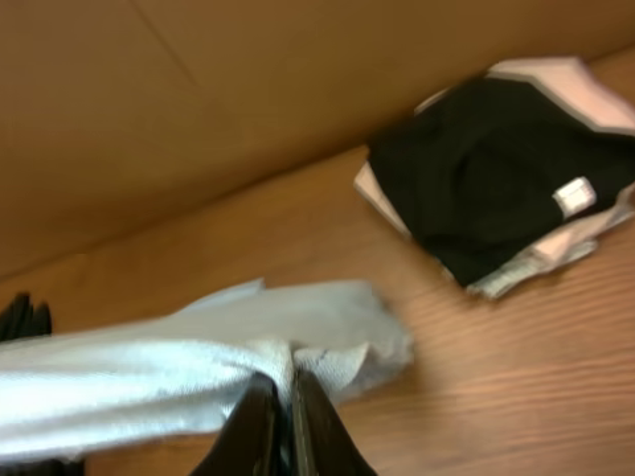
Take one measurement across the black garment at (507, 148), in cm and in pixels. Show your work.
Actual span ~ 18.6 cm
Opposite edges: (471, 81), (552, 229)
Apparent span = sqrt((552 - 471)**2 + (229 - 81)**2) = 169 px
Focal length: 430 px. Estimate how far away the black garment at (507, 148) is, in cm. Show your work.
Depth = focal length * actual span / apparent span = 430 * 18.6 / 169 = 47.3 cm
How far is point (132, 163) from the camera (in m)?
0.628
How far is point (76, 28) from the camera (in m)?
0.416
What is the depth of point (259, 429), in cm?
6.6
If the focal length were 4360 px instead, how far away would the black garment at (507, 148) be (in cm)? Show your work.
Depth = focal length * actual span / apparent span = 4360 * 18.6 / 169 = 479.9 cm
